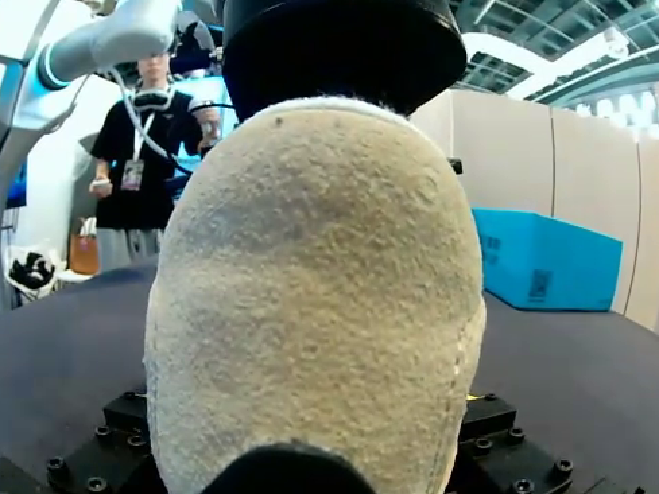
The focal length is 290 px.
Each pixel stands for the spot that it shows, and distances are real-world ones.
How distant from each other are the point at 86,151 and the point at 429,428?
3.319 m

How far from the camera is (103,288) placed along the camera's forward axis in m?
0.282

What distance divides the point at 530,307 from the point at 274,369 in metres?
0.435

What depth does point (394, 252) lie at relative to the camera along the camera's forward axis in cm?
4.9

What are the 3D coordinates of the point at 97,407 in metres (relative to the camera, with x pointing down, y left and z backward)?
(0.086, 0.129, -0.099)

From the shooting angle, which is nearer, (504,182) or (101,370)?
(101,370)

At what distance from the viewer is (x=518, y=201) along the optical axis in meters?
1.650

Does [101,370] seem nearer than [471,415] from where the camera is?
No

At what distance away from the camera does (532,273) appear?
335 millimetres

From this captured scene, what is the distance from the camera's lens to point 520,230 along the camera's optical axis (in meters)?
0.357

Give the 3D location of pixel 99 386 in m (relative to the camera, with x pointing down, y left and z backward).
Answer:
(0.082, 0.142, -0.115)

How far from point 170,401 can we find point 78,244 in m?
2.108

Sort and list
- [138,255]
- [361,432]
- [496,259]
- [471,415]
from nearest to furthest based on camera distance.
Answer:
1. [361,432]
2. [471,415]
3. [496,259]
4. [138,255]

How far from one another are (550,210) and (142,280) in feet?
7.311

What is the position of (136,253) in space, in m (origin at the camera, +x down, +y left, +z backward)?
(0.008, 0.792, -0.978)

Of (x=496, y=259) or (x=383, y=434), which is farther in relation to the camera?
(x=496, y=259)

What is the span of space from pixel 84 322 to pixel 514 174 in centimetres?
219.0

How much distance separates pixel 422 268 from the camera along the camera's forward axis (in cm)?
5.0

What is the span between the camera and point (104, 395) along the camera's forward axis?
110 millimetres

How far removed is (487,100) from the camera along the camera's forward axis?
1.638 metres

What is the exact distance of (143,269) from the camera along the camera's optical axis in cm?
39.2

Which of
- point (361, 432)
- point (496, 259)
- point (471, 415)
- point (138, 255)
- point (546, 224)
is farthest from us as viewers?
point (138, 255)

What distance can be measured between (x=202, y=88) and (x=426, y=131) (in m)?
1.576
